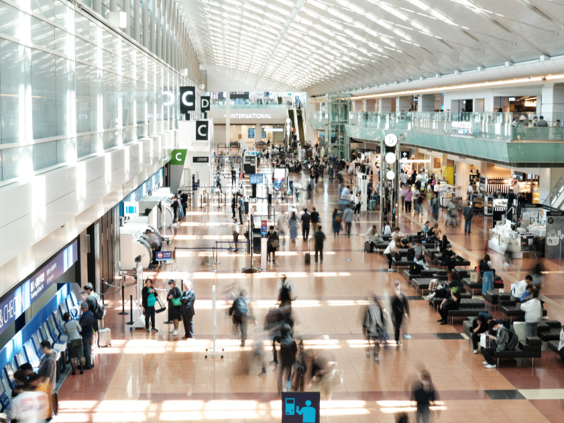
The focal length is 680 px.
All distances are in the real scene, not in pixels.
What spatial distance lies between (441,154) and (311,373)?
33603mm

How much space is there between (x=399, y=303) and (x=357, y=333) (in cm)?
147

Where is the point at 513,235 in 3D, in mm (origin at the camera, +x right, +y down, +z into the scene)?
(7689, 803, 22623)

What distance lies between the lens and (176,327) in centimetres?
1400

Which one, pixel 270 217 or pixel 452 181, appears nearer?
pixel 270 217

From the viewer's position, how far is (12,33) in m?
8.21

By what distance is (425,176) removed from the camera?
41853 millimetres

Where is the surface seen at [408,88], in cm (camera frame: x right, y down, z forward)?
(823, -801, 4420)

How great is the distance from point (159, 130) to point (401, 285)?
14660mm

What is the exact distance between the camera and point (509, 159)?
2460cm

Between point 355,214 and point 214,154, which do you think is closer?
point 355,214

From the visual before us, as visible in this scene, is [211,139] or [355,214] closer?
[355,214]

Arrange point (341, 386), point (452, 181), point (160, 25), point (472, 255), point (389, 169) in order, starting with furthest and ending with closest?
point (452, 181), point (160, 25), point (389, 169), point (472, 255), point (341, 386)

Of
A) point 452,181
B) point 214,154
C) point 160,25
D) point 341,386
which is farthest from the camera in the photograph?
point 214,154

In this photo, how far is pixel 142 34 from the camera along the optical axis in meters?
27.1

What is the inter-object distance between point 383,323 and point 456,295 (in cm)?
301

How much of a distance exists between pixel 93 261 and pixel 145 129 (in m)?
8.36

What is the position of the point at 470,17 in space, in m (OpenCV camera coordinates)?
(6.37, -6.57, 23.05)

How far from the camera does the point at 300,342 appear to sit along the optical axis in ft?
37.1

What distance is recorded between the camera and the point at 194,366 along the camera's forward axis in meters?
12.1

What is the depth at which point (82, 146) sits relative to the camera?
41.9 ft

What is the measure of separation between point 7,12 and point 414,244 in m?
15.5

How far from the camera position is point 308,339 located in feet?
44.9
